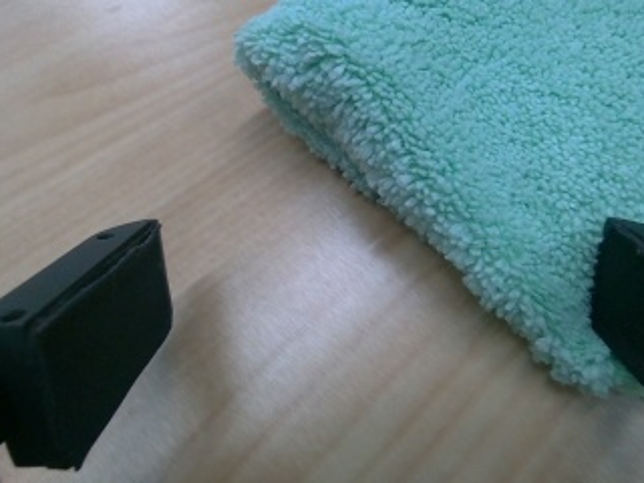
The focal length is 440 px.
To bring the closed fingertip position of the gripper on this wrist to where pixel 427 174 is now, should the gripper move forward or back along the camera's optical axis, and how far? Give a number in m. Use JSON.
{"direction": "back", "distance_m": 0.019}

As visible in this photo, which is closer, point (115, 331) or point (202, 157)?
point (115, 331)

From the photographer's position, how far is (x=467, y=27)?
101mm

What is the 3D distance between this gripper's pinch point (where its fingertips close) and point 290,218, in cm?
2.1

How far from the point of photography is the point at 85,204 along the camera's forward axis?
12.1 cm

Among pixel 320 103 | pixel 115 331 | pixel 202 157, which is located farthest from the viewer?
pixel 202 157

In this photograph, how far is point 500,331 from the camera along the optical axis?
9.8 centimetres

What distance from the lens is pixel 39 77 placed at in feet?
0.457

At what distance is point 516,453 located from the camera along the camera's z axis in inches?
3.49

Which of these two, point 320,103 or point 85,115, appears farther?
point 85,115

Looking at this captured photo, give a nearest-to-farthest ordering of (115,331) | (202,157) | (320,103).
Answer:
(115,331) → (320,103) → (202,157)

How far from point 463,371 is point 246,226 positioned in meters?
0.064

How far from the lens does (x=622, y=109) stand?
0.096 metres

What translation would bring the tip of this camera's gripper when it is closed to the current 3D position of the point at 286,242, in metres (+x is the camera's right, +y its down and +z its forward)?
(-0.021, 0.005, 0.004)

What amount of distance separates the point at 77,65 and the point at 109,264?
3.84 inches

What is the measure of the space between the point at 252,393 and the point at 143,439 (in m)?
0.025

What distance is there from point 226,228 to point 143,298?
0.037m

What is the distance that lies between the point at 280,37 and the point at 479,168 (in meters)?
0.051

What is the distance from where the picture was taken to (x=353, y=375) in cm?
9.8

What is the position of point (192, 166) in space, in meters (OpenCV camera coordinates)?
(-0.035, -0.021, 0.123)

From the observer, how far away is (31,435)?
0.201ft

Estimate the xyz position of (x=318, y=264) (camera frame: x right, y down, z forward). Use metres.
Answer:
(-0.001, 0.006, 0.109)

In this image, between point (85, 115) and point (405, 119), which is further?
point (85, 115)

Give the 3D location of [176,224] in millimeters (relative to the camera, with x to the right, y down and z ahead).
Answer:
(-38, -4, 116)

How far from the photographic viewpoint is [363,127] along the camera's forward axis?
9.2cm

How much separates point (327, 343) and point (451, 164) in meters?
0.049

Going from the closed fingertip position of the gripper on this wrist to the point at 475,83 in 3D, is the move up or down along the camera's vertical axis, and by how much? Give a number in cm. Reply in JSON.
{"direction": "up", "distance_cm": 3.1}
